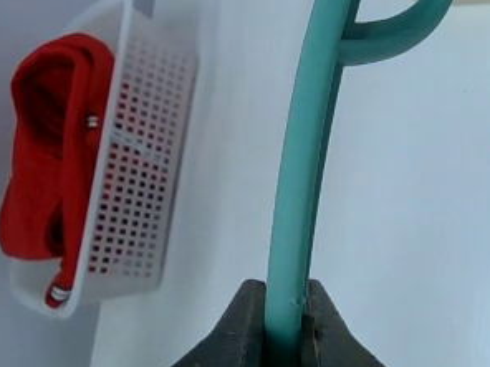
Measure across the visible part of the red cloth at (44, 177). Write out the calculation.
Real size: about 24.2 cm
Edge pixels: (30, 259), (69, 36)
Apparent size = sqrt((69 - 30)^2 + (259 - 36)^2) = 226 px
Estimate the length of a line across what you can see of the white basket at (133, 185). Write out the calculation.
Real size: about 30.1 cm
Edge pixels: (78, 305), (144, 17)
Apparent size = sqrt((144 - 78)^2 + (305 - 17)^2) = 295 px
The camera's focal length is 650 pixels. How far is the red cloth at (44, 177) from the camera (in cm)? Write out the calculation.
Distance from the camera = focal length * real size / apparent size = 650 * 24.2 / 226 = 69.6 cm
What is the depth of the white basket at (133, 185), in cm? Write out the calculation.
Distance from the camera = focal length * real size / apparent size = 650 * 30.1 / 295 = 66.3 cm
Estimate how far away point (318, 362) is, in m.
0.10
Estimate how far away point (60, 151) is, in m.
0.67
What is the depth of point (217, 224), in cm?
64.2
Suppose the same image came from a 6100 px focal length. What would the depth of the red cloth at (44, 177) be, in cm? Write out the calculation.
Distance from the camera = focal length * real size / apparent size = 6100 * 24.2 / 226 = 653.2 cm
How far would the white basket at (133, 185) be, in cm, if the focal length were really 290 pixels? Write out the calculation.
Distance from the camera = focal length * real size / apparent size = 290 * 30.1 / 295 = 29.6 cm
